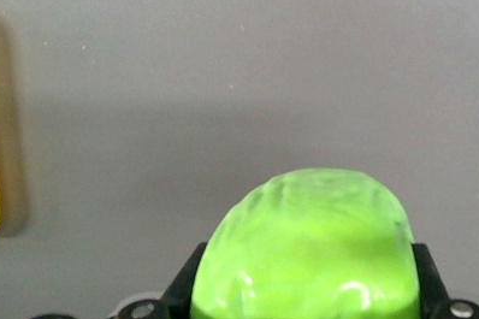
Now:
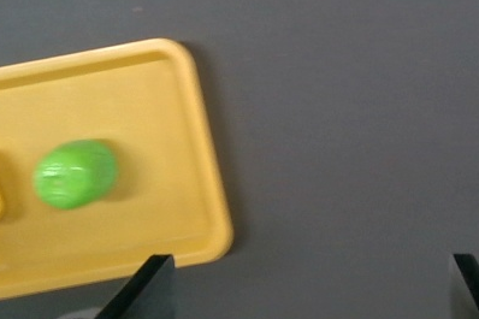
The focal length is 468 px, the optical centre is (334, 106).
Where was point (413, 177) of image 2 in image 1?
[200, 207]
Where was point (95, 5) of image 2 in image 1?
out of view
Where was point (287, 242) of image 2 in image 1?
[64, 240]
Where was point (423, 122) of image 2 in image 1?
[217, 153]
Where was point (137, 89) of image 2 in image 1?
out of view
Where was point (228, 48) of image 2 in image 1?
[22, 31]
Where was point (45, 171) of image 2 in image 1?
out of view
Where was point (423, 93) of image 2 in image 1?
[221, 123]
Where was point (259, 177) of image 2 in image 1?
[42, 169]
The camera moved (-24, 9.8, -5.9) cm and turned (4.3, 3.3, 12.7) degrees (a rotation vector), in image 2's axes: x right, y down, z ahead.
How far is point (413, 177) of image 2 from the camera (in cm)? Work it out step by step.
In image 1: (200, 207)
Lens distortion: small
With the camera's turn undone = (200, 207) rotated by (-4.3, -3.3, -12.7) degrees = (198, 278)
Disparity in x = 198 - 413 = -215 px
Pixels from centre = 198 - 334 = -136 px
Depth = (focal length · move right - pixels from centre · move ahead) / disparity = (468 · (-24) - (-136) · (-5.9)) / (-215) = (-11232 - 802.4) / (-215) = -12034.4 / (-215) = 56.0 cm
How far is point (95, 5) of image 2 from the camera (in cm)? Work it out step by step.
In image 1: out of view, so can't triangulate
Depth ≈ 51.3 cm
